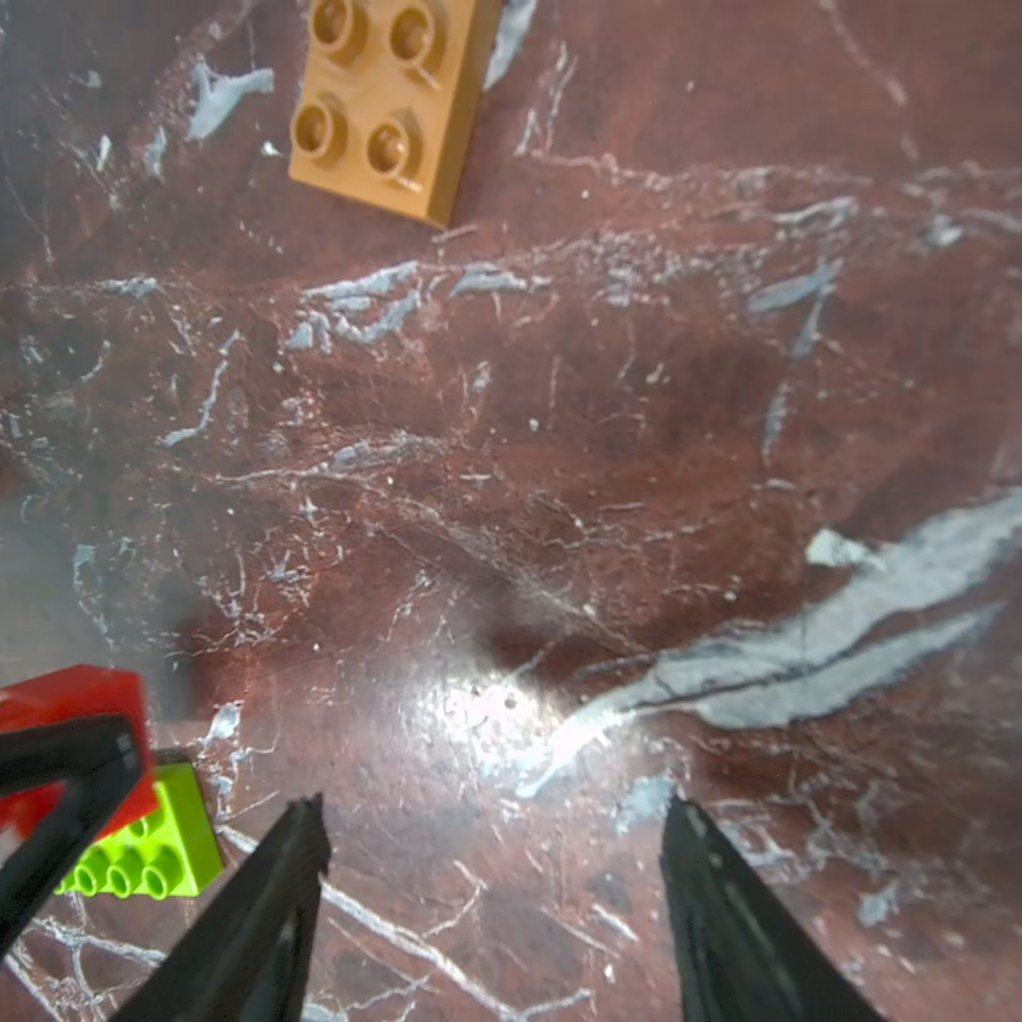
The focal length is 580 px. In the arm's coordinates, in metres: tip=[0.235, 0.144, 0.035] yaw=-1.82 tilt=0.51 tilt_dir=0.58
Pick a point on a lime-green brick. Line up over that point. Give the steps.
Lime-green brick: at (159, 857)
Where the gripper would land: (542, 746)
Gap right in the image ≈ -0.109 m
Gap up in the image ≈ -0.050 m
Image right, in the arm's axes = (cos(yaw), sin(yaw)) = (cos(-1.82), sin(-1.82)) = (-0.247, -0.969)
Image up, in the arm's axes = (-sin(yaw), cos(yaw)) = (0.969, -0.247)
Move = gap right · image right + gap up · image up = -0.109 · (-0.247, -0.969) + (-0.050) · (0.969, -0.247) = (-0.022, 0.118) m
New position = tip + move = (0.235, 0.144) + (-0.022, 0.118) = (0.213, 0.262) m
Distance to move = √((-0.022)² + 0.118²) = 0.120 m
Already lined up (within 0.02 m)? 0.120 ≥ 0.02, so no
